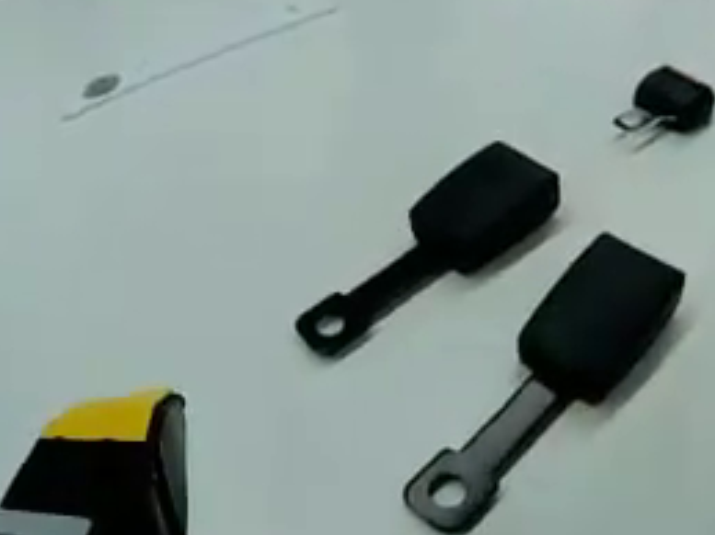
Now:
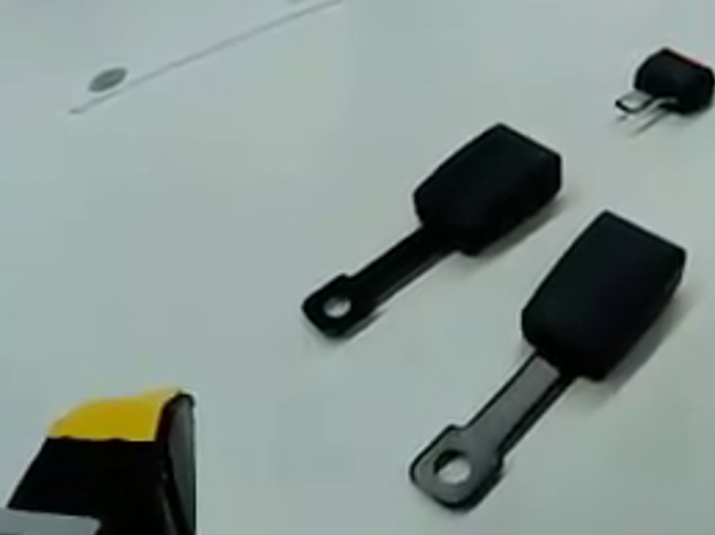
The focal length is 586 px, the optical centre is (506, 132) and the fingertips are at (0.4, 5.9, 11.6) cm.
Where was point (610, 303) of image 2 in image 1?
[608, 325]
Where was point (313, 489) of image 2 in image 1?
[304, 510]
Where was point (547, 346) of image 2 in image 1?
[544, 368]
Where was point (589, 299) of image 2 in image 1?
[586, 321]
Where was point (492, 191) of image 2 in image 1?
[489, 210]
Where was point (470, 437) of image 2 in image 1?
[465, 460]
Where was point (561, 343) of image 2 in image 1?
[558, 365]
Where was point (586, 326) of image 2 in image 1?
[583, 349]
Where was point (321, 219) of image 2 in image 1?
[315, 231]
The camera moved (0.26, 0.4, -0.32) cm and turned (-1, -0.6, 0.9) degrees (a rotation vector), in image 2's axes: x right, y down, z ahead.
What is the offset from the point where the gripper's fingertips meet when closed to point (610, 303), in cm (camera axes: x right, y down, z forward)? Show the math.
Match in image 1: (608, 325)
Lens distortion: small
Without the rotation = (608, 325) rotated by (1, 0.6, -0.9) degrees = (617, 312)
Parallax in y = 312 − 303 = 9 px, too small to triangulate
Estimated depth ≈ 24.5 cm
Right of the camera ≈ 4.5 cm
Down from the camera ≈ 7.5 cm
From the fingertips = (right, down, depth) − fingertips = (4.5, 7.5, 24.5) − (0.4, 5.9, 11.6) = (4.1, 1.6, 12.9) cm
Is that point where the fingertips would close? no
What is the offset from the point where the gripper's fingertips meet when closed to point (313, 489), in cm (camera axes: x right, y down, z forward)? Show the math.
Match in image 1: (304, 510)
Lens distortion: too large to triangulate
Estimated depth ≈ 19.2 cm
Right of the camera ≈ -7.7 cm
Down from the camera ≈ 14.2 cm
From the fingertips = (right, down, depth) − fingertips = (-7.7, 14.2, 19.2) − (0.4, 5.9, 11.6) = (-8.1, 8.3, 7.6) cm
Is that point where the fingertips would close? no
